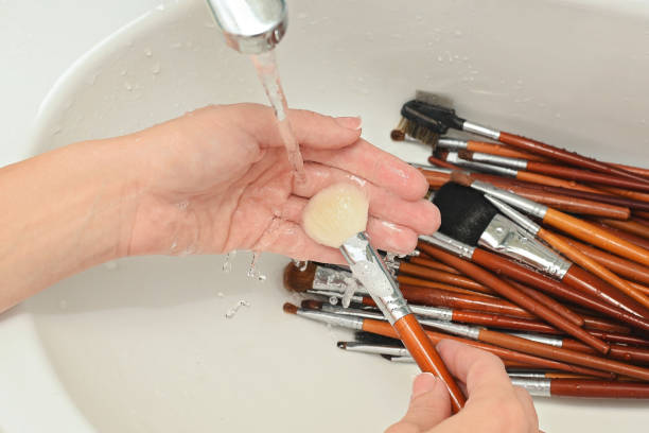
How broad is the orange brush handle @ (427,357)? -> About 1.1 centimetres.
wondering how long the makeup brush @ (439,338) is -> Probably 18.8 centimetres.
